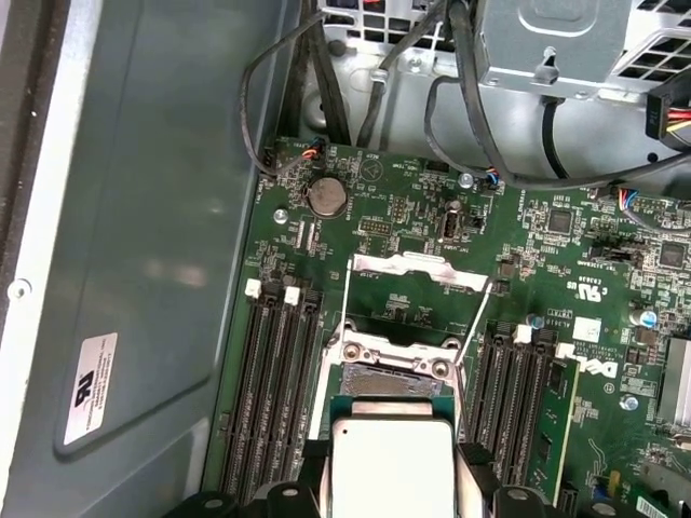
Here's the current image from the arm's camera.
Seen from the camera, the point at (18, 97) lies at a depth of 85 millimetres.
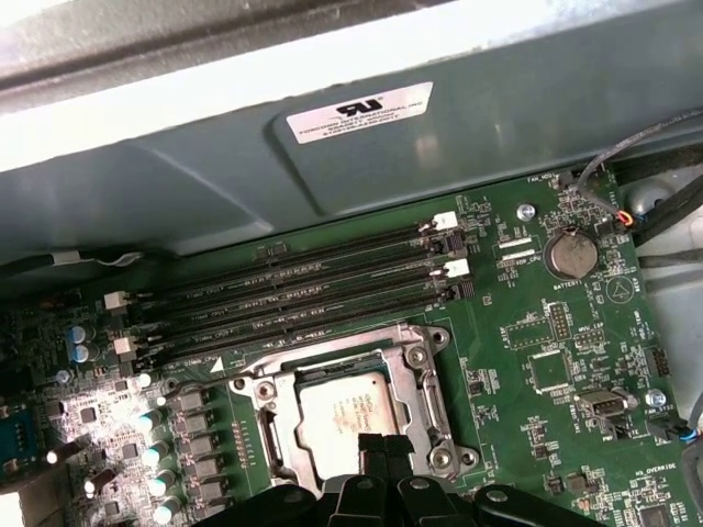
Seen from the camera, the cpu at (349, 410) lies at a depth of 190 millimetres.
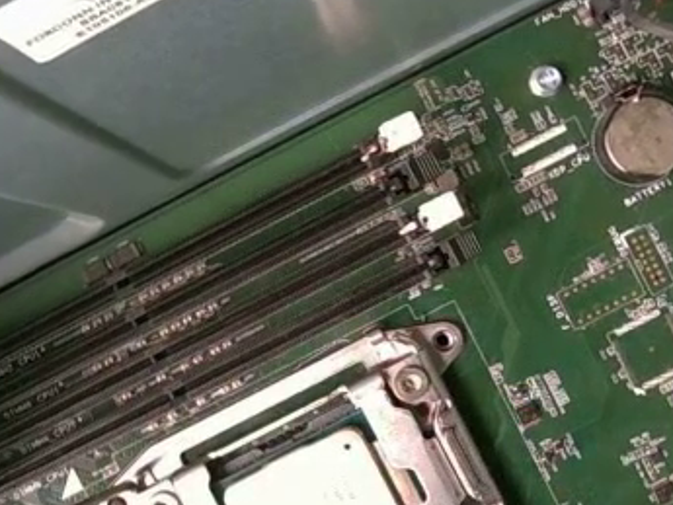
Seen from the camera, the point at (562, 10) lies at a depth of 195 millimetres.
